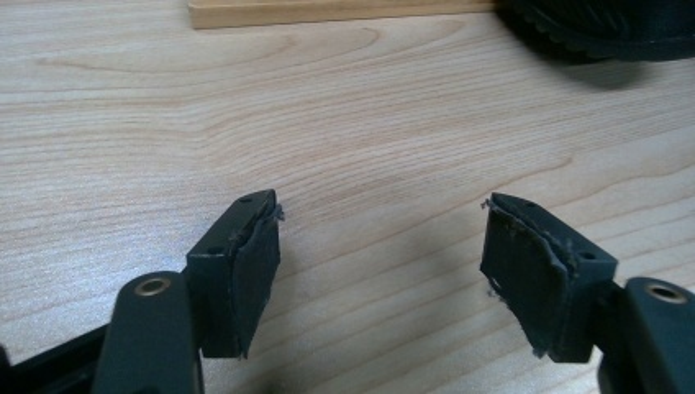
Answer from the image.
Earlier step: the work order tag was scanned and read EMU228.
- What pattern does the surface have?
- It has a pale wood grain with fine, wavy lines.
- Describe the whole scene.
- Two dark gripper fingers with worn pads are held open above a light wood-grain surface. The space between them is empty. At the top edge there is part of a wooden piece, and a black object that looks like a shoe is partly visible in the top right corner.
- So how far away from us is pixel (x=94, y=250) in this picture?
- In camera coordinates, pixel (x=94, y=250) has a depth of 101 millimeters.
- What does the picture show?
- It shows an open, dark two-fingered gripper over a pale wooden surface, with a wooden piece and a black shoe-like object partly in view at the top.
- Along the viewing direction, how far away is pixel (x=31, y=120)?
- In this image, the depth of pixel (x=31, y=120) is roughly 121 millimeters.
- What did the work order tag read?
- EMU228
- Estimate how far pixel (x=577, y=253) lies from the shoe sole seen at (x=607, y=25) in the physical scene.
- In the real scene, the shoe sole seen at (x=607, y=25) and pixel (x=577, y=253) are separated by 134 millimeters, point to point.
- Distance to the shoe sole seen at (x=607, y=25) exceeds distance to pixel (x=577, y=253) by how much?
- The shoe sole seen at (x=607, y=25) is more remote from the camera than pixel (x=577, y=253) by 82 millimeters.
